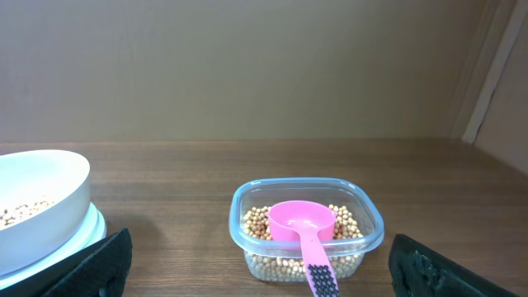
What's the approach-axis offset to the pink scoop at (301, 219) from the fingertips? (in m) 0.186 m
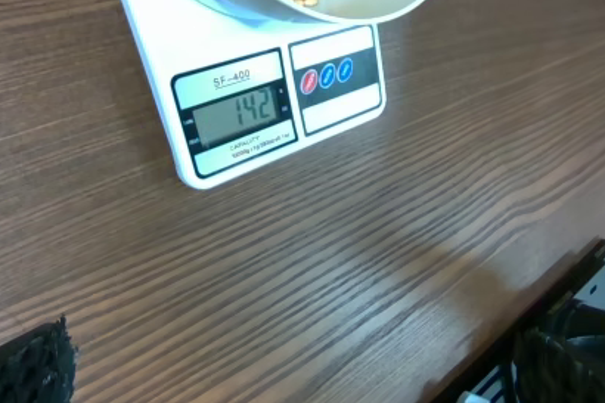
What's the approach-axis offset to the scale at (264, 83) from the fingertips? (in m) 0.191 m
